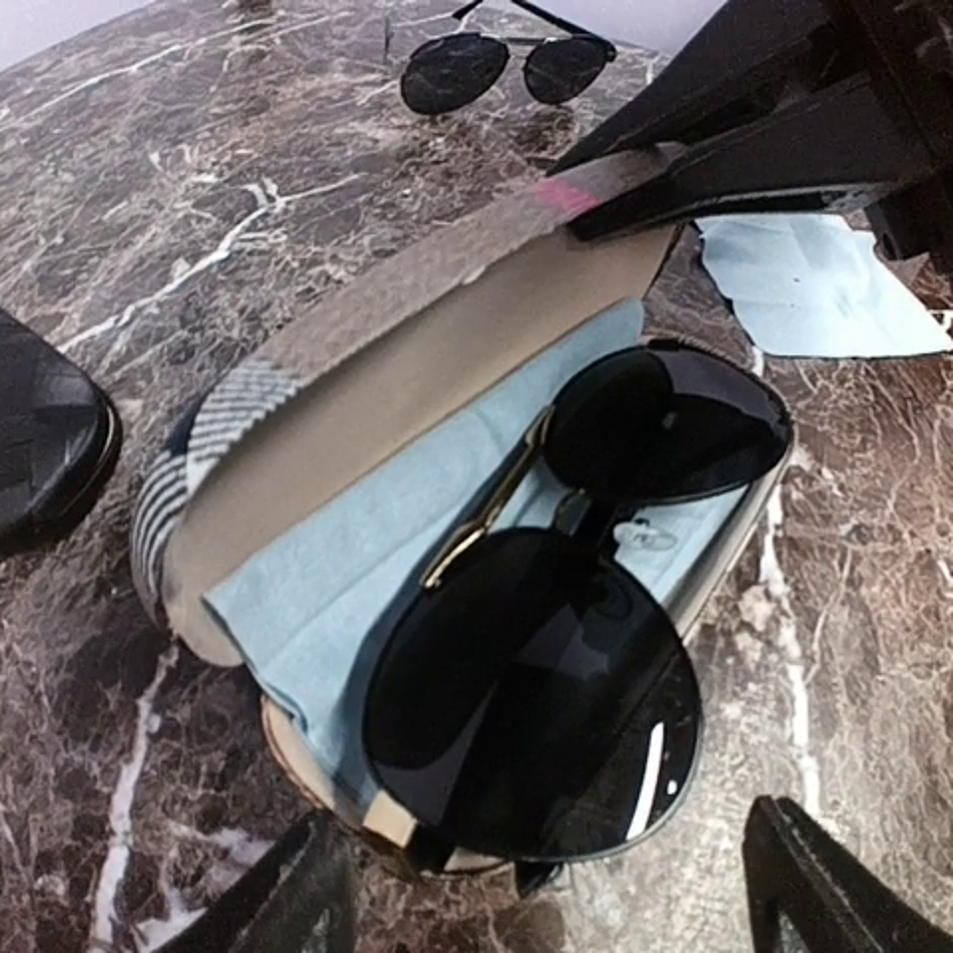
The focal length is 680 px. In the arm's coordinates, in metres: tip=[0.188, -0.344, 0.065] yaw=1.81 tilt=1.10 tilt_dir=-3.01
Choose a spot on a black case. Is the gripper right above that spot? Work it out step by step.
Black case: pixel (18, 431)
Where the gripper would land: (553, 840)
Gap right in the image ≈ -0.136 m
Gap up in the image ≈ 0.085 m
Image right, in the arm's axes = (cos(yaw), sin(yaw)) = (cos(1.81), sin(1.81)) = (-0.237, 0.972)
Image up, in the arm's axes = (-sin(yaw), cos(yaw)) = (-0.972, -0.237)
Move = gap right × image right + gap up × image up = -0.136 × (-0.237, 0.972) + 0.085 × (-0.972, -0.237) = (-0.050, -0.152) m
New position = tip + move = (0.188, -0.344) + (-0.050, -0.152) = (0.138, -0.496) m
Distance to move = √((-0.050)² + (-0.152)²) = 0.160 m
Lined up (within 0.02 m)? 0.160 ≥ 0.02, so no
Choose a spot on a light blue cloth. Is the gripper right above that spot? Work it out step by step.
Light blue cloth: pixel (304, 606)
Where the gripper would land: (553, 840)
Gap right in the image ≈ -0.042 m
Gap up in the image ≈ 0.038 m
Image right, in the arm's axes = (cos(yaw), sin(yaw)) = (cos(1.81), sin(1.81)) = (-0.237, 0.972)
Image up, in the arm's axes = (-sin(yaw), cos(yaw)) = (-0.972, -0.237)
Move = gap right × image right + gap up × image up = -0.042 × (-0.237, 0.972) + 0.038 × (-0.972, -0.237) = (-0.027, -0.050) m
New position = tip + move = (0.188, -0.344) + (-0.027, -0.050) = (0.161, -0.394) m
Distance to move = √((-0.027)² + (-0.050)²) = 0.057 m
Lined up (within 0.02 m)? 0.057 ≥ 0.02, so no
